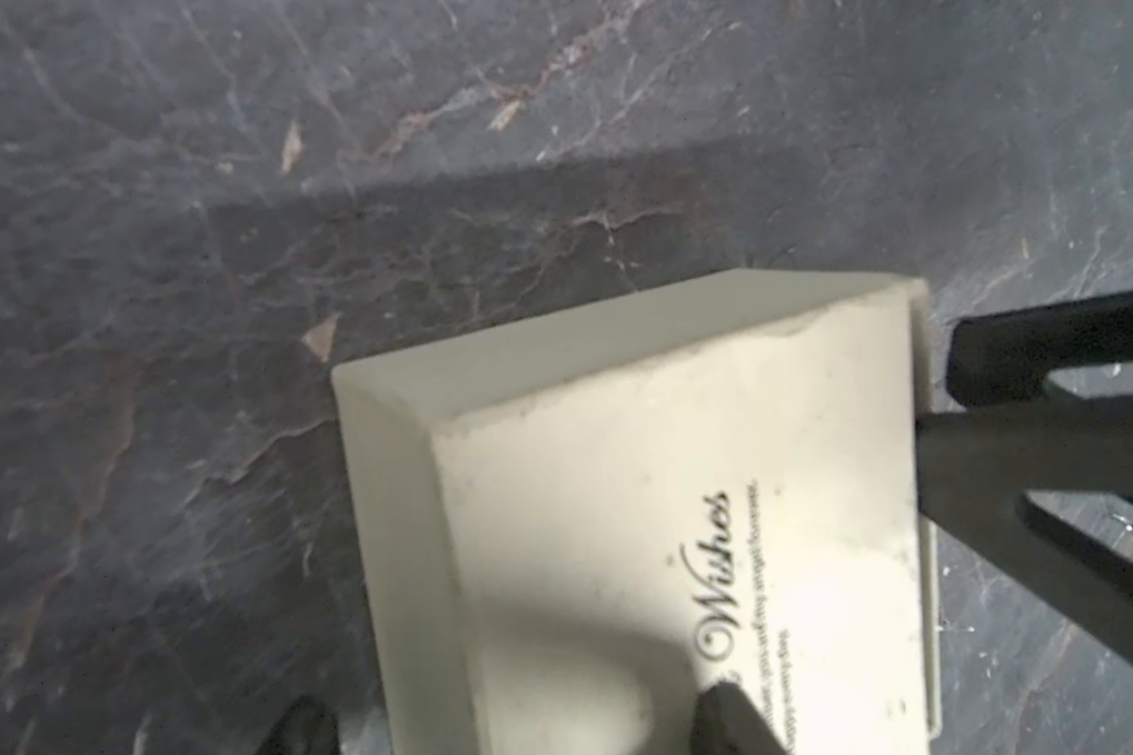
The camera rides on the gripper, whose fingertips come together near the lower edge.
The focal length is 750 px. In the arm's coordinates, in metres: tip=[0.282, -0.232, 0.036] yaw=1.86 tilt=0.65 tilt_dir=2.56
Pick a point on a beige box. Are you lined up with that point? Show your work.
Beige box: at (637, 469)
Spot straight below the gripper: (509, 740)
Offset right in the picture ≈ 0.010 m
Offset up in the picture ≈ 0.035 m
Picture right, in the arm's axes = (cos(yaw), sin(yaw)) = (cos(1.86), sin(1.86)) = (-0.285, 0.958)
Picture up, in the arm's axes = (-sin(yaw), cos(yaw)) = (-0.958, -0.285)
Move = offset right × picture right + offset up × picture up = 0.010 × (-0.285, 0.958) + 0.035 × (-0.958, -0.285) = (-0.036, 0.000) m
Target = tip + move = (0.282, -0.232) + (-0.036, 0.000) = (0.246, -0.232) m
Length of the move = √((-0.036)² + 0.000²) = 0.036 m
Lined up (within 0.02 m)? 0.036 ≥ 0.02, so no
